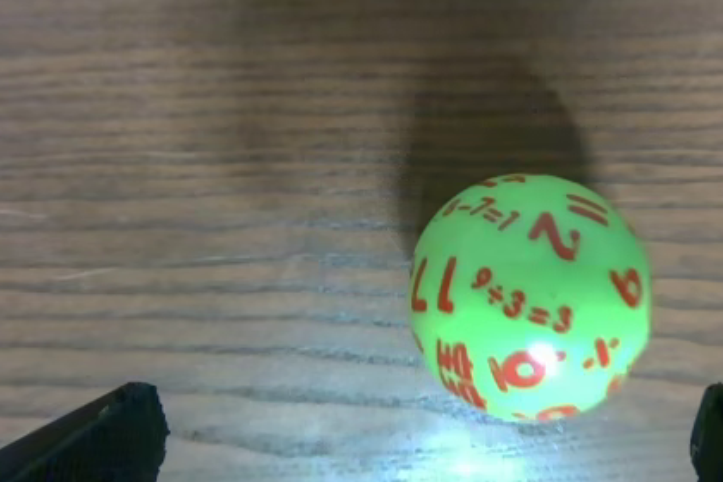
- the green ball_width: 5.9 cm
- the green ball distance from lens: 12.5 cm
